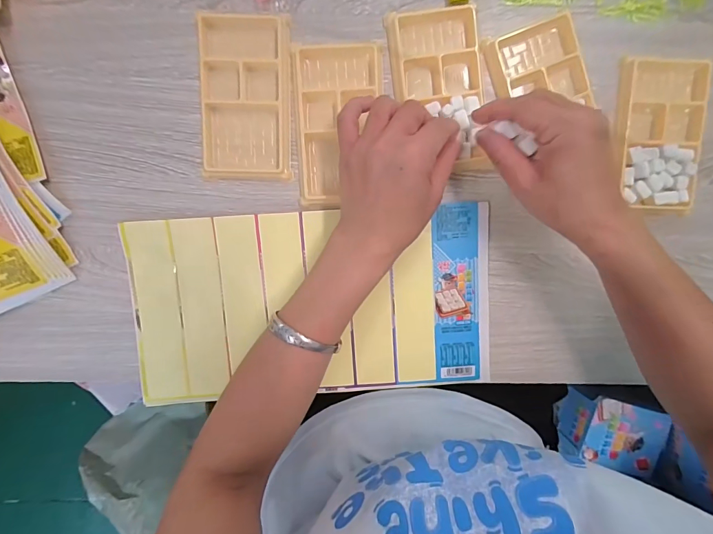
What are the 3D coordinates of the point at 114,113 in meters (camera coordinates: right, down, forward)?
(-0.216, -0.136, 0.352)

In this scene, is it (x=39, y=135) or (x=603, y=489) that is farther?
(x=39, y=135)

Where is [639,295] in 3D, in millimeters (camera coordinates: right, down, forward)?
(210, 22, 279)

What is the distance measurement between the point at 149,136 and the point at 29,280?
0.553ft

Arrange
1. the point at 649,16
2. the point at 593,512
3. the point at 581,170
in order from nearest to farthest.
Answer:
the point at 593,512 → the point at 581,170 → the point at 649,16

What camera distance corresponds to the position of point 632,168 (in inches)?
13.52

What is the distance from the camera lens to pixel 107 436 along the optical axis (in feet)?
3.177

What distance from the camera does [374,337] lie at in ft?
1.197

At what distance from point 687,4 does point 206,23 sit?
1.385 ft

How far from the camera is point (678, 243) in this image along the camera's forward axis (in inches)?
14.32

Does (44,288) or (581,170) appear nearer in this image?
(581,170)

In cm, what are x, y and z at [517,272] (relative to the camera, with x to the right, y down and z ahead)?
(15.3, 0.6, 36.1)

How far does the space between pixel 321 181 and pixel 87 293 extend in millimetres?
245

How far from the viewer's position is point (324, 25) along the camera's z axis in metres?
0.344

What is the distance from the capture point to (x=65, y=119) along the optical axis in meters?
0.354

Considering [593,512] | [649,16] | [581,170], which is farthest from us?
[649,16]

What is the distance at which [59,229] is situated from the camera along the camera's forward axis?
357mm

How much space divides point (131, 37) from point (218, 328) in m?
0.268

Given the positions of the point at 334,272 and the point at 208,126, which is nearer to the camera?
the point at 334,272

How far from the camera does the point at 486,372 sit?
0.369 m

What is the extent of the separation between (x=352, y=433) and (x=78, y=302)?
285 millimetres

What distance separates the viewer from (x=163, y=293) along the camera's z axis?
364 mm

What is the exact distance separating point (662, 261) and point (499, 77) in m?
0.201
